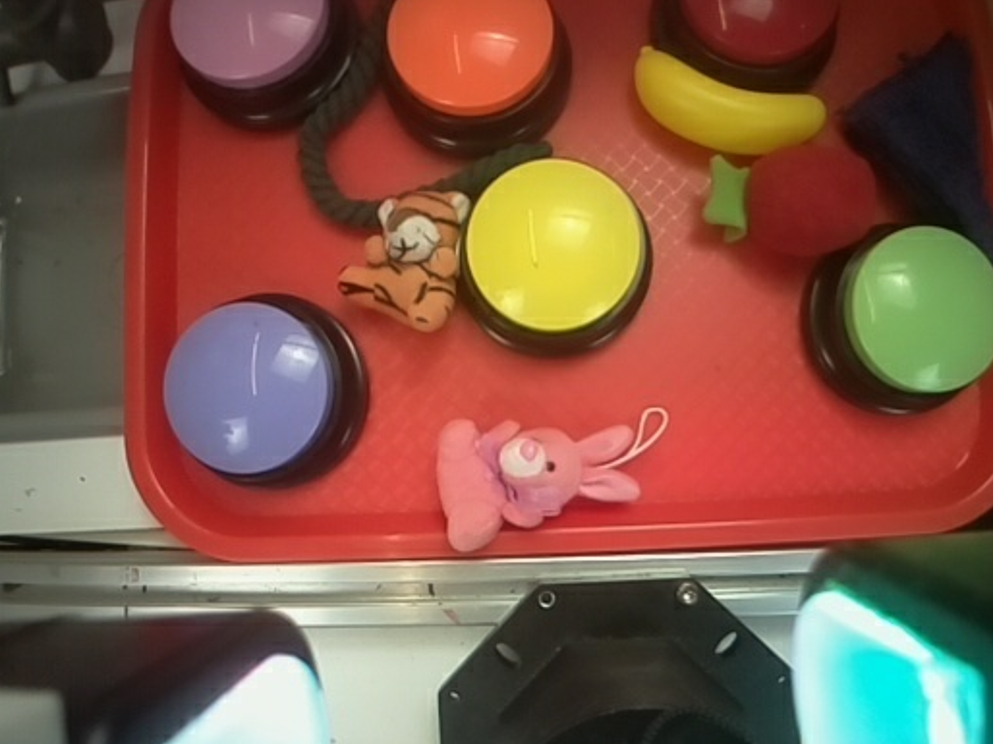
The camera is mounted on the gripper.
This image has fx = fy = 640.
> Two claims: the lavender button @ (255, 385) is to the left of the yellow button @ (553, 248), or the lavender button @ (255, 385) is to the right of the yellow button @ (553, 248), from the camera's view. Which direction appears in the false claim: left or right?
right
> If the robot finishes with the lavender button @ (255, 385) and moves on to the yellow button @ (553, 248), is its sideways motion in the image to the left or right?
right
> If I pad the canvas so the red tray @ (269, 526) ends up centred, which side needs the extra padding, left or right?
left
